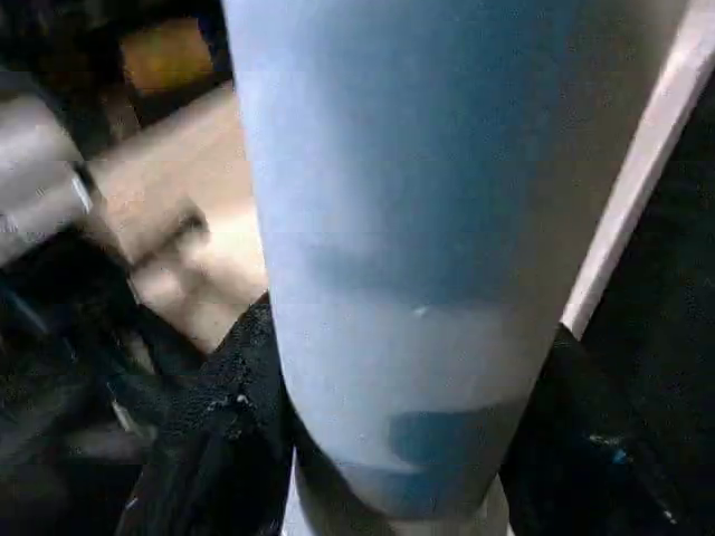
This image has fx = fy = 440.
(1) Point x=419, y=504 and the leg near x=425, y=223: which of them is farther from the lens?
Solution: point x=419, y=504
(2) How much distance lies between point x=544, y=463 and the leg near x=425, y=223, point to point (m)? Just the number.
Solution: 0.048
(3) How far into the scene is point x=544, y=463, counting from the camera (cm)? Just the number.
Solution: 7.0
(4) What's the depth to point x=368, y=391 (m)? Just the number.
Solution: 0.061
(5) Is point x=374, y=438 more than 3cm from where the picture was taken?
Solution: yep
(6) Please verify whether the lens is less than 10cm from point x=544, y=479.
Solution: yep
